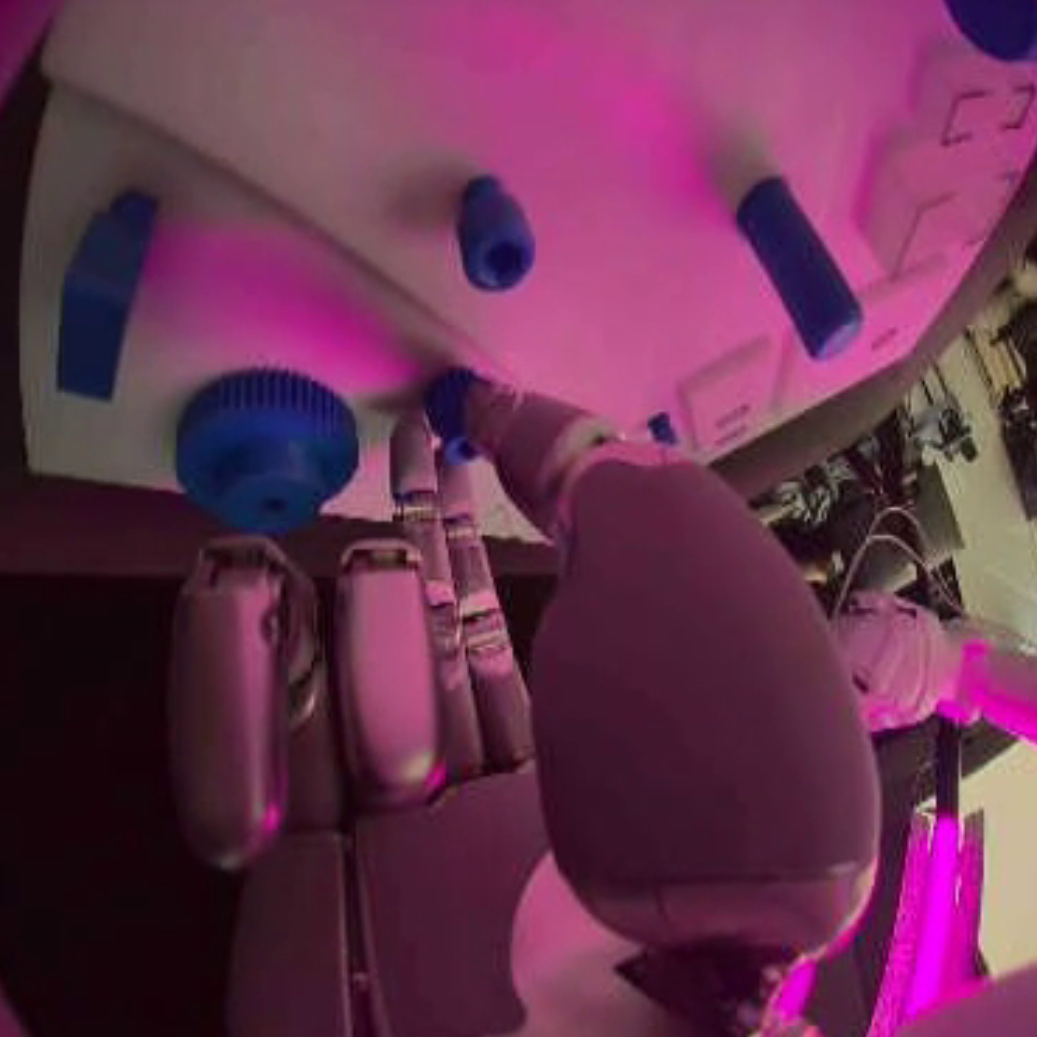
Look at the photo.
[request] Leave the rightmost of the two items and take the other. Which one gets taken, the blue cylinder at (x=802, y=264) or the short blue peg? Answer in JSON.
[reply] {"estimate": "the short blue peg"}
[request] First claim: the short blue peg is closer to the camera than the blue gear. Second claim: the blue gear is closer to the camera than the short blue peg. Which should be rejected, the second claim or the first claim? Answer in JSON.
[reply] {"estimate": "the second claim"}
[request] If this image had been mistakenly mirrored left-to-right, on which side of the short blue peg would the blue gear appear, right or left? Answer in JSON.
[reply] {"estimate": "right"}
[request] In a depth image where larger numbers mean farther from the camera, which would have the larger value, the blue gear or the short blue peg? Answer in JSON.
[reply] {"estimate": "the blue gear"}
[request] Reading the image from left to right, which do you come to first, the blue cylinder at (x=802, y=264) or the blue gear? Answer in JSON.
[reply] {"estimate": "the blue gear"}
